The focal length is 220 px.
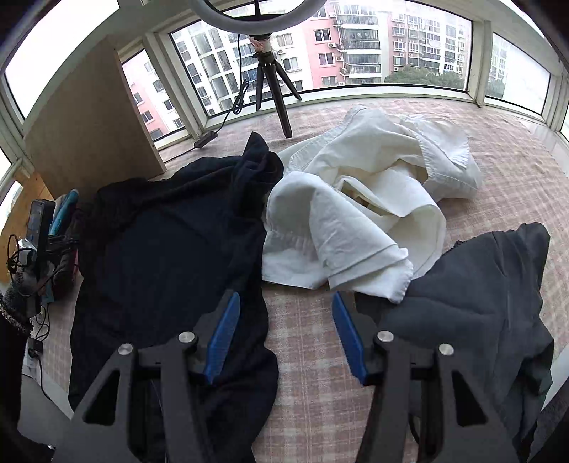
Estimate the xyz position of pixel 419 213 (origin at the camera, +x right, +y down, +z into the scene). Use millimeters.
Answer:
(138, -24, 191)

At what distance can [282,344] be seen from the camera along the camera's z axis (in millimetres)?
208

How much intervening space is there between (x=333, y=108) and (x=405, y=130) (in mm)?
295

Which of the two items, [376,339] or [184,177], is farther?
[184,177]

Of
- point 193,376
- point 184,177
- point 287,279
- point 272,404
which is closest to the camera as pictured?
point 193,376

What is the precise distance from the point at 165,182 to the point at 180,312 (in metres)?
0.277

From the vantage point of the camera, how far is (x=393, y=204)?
0.213 m

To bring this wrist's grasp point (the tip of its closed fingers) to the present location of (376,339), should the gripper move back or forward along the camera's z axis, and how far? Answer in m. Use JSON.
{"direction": "back", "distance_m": 0.058}

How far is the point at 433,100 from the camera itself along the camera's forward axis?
437mm

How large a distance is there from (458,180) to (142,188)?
57.3cm

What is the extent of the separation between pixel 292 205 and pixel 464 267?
178mm

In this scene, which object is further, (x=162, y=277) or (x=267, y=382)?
(x=162, y=277)

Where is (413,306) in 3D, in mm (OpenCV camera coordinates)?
(100, 53, 141)

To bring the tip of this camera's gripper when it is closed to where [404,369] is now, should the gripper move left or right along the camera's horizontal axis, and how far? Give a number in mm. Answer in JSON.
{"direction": "right", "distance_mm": 39}

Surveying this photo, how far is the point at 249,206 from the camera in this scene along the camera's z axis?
0.859ft

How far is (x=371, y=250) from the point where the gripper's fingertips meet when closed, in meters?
0.081

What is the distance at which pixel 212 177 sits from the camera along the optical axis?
0.355 m

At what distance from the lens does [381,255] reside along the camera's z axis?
160 mm

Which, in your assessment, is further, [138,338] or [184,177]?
[184,177]

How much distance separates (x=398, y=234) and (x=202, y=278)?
23.9 cm

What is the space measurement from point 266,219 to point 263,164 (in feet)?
0.224

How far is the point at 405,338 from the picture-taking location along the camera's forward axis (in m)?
0.130

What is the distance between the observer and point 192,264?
281 mm

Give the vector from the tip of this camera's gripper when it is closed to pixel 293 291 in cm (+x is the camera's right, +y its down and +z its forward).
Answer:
(1.1, 2.4, 10.7)

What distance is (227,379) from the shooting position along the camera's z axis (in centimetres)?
18.7

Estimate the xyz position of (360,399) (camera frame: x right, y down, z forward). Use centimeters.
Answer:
(7.4, 15.6, 15.8)

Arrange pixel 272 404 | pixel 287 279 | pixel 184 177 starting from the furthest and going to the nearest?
pixel 184 177 → pixel 287 279 → pixel 272 404
